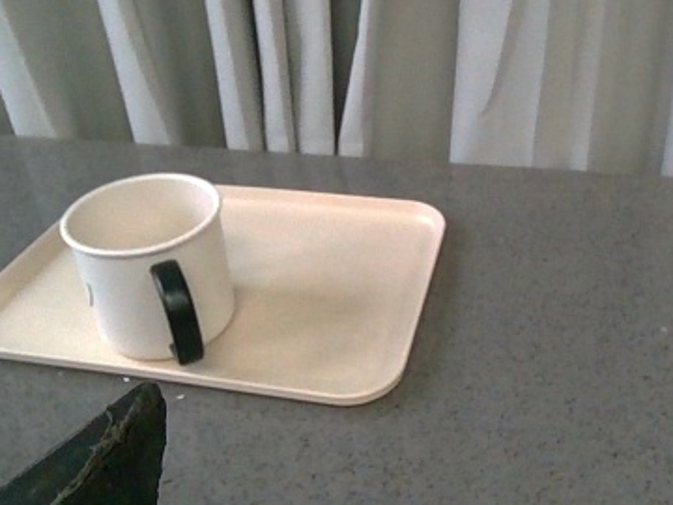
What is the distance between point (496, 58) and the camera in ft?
1.953

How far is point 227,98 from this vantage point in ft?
2.301

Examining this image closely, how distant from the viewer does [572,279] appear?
52.9cm

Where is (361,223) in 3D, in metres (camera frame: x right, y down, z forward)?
(0.022, -0.024, 0.616)

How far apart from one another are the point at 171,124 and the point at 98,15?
119 millimetres

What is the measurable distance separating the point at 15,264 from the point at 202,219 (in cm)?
16.9

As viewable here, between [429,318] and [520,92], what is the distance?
23.3cm

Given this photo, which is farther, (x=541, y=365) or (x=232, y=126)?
(x=232, y=126)

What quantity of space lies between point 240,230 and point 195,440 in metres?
0.224

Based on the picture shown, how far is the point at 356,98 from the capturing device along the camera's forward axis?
0.675 metres

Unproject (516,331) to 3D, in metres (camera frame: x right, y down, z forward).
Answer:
(0.119, 0.052, 0.482)

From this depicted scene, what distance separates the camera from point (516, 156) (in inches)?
25.92

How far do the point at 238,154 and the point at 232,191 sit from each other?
10.0cm

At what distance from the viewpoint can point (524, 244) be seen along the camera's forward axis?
1.883ft

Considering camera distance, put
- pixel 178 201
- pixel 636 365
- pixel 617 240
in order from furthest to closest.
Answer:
pixel 617 240 → pixel 178 201 → pixel 636 365

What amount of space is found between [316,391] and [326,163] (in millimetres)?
315

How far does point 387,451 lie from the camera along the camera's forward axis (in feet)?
1.338

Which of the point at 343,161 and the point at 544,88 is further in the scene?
the point at 343,161

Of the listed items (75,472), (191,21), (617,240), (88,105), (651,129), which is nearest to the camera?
(75,472)

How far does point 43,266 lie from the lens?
59.4 centimetres

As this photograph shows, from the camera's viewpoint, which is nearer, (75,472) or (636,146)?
(75,472)

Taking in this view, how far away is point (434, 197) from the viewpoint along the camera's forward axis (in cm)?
65.0

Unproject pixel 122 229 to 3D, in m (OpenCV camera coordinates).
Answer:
(-0.142, -0.016, 0.513)
